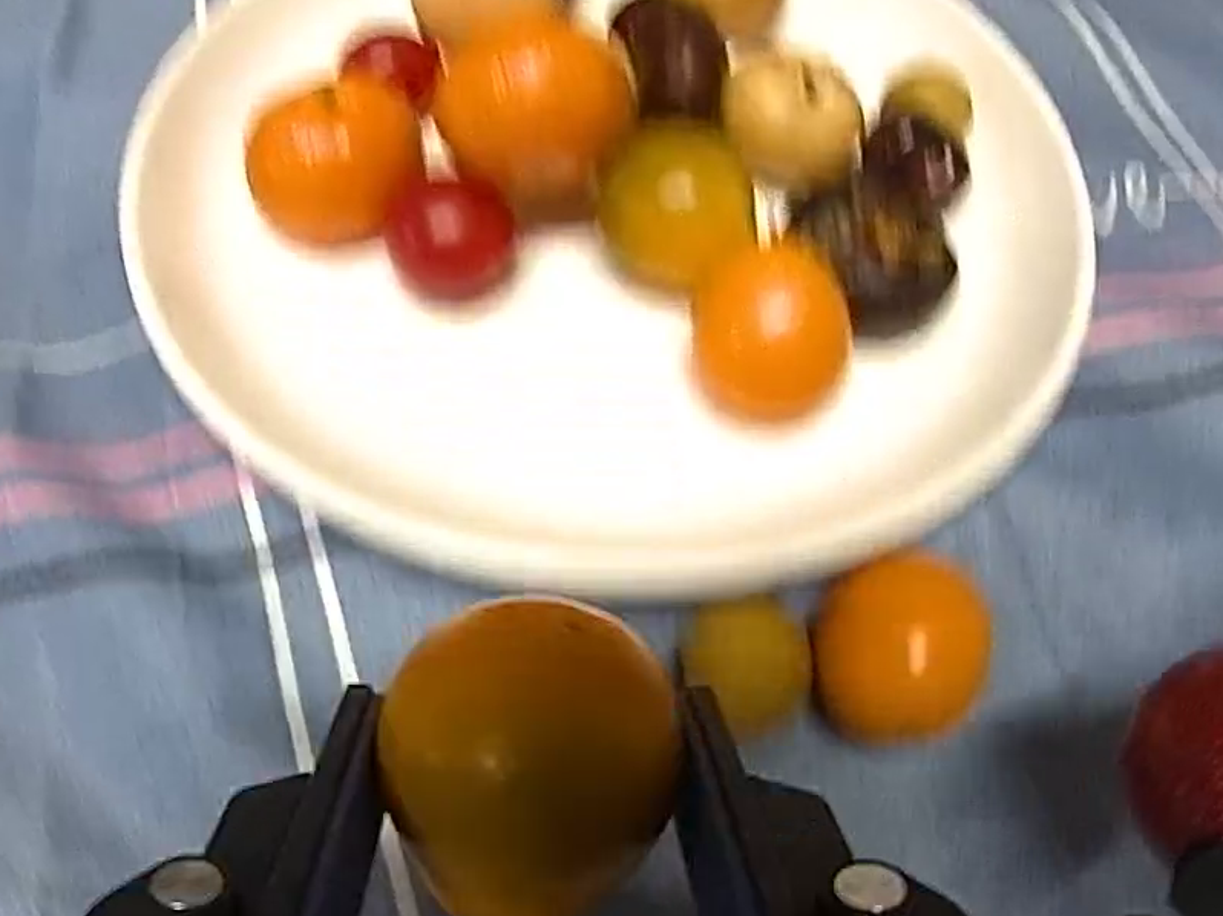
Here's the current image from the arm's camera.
width of the brown-orange round fruit at <527, 723>, in cm? Answer in JSON. -> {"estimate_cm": 4}
Need to know the nearer one: the white plate or the brown-orange round fruit at <527, 723>. Answer in JSON. -> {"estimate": "brown-orange round fruit"}
In three-dimensional space, how far apart are the white plate at <537, 440> and the bright orange at <333, 157>, in cm? Answer in JSON. -> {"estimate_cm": 8}
